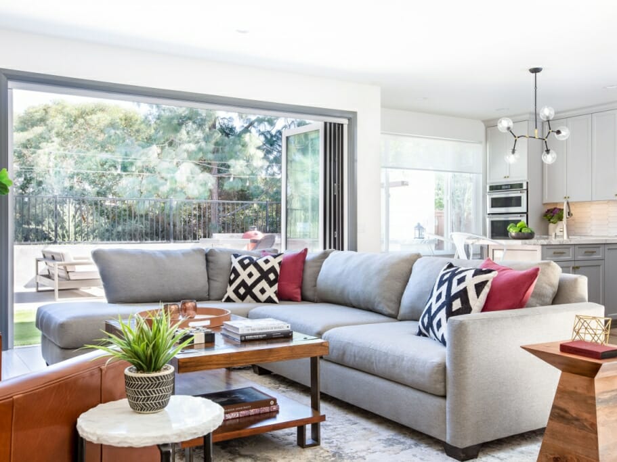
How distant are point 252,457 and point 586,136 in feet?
21.8

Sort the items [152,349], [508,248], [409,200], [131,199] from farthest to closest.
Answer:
[131,199] > [409,200] > [508,248] > [152,349]

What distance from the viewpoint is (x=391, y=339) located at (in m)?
2.90

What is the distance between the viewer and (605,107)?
290 inches

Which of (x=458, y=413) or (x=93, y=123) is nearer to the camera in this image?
(x=458, y=413)

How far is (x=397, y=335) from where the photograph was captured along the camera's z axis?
301 cm

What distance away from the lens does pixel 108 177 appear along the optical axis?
10.5 m

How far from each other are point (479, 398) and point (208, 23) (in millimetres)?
3429

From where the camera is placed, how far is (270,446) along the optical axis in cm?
263

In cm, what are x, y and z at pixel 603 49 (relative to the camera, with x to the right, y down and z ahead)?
(256, -158, 519)

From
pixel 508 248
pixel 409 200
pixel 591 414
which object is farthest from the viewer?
pixel 409 200

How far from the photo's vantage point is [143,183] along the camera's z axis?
10.7 metres

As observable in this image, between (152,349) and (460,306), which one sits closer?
(152,349)

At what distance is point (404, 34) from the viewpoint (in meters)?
4.82

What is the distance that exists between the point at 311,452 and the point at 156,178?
8866mm

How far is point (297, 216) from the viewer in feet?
23.5

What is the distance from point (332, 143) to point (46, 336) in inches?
149

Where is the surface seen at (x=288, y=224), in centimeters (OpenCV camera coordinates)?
(-25, -8, 731)

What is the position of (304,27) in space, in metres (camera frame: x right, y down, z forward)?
(-0.03, -1.60, 4.66)

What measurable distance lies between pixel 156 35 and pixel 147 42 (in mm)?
238

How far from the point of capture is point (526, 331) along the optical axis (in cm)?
264

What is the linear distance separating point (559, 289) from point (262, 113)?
12.3ft

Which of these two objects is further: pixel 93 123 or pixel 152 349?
pixel 93 123
